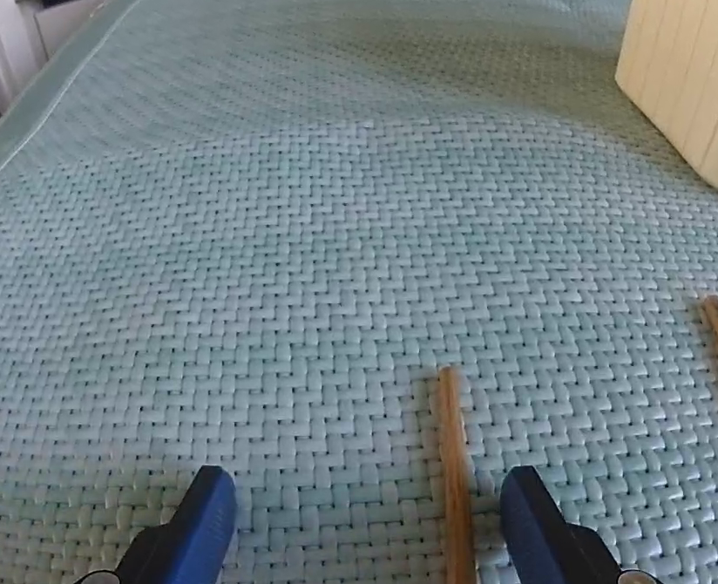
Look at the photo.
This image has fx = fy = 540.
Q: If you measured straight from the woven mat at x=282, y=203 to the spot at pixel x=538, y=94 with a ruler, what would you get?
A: That's roughly 5.8 inches.
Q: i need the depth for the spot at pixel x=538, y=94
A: Approximately 9.7 inches.
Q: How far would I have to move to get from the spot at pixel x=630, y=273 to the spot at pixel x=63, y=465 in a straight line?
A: Around 7.1 inches, point to point.
